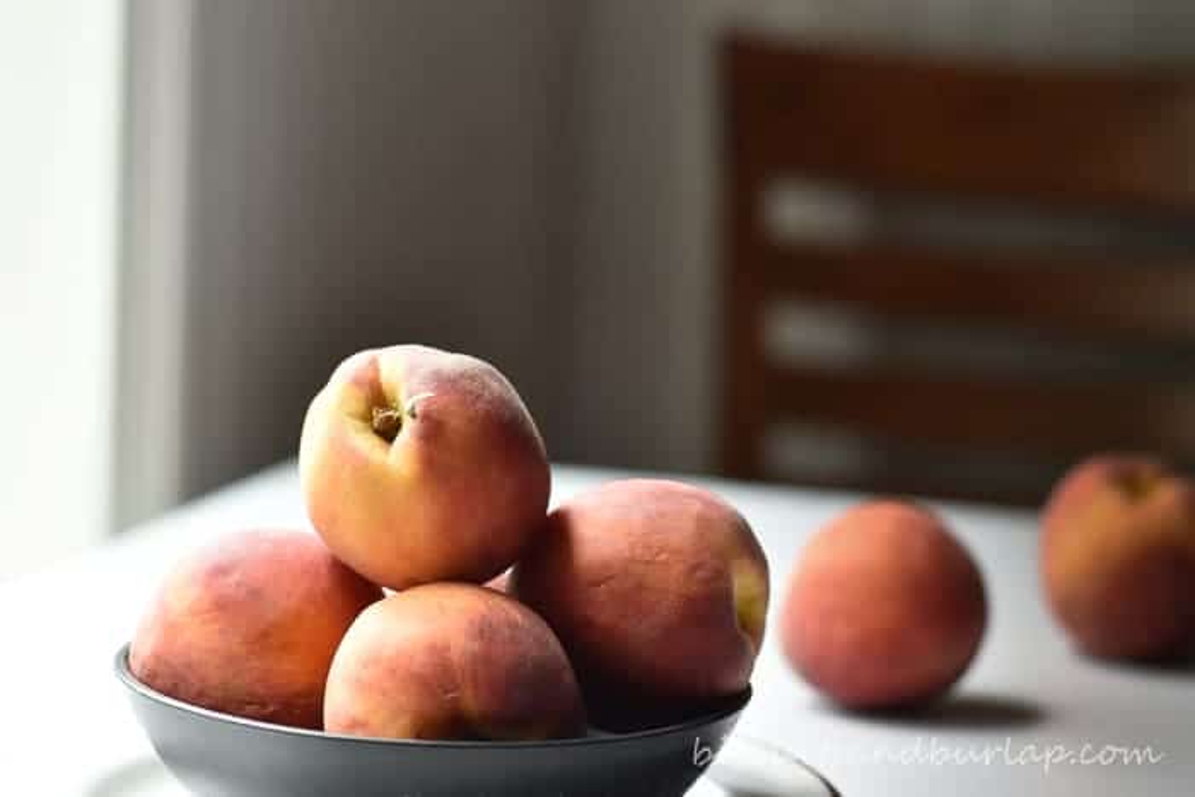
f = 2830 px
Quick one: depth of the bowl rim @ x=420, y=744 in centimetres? 78.4 centimeters
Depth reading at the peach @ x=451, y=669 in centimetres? 79.1 centimeters
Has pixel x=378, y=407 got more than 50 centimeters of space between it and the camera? yes
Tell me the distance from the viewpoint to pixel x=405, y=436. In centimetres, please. 82.6 centimeters
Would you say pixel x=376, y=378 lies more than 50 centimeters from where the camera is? yes
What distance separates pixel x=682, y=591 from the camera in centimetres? 84.0 centimeters
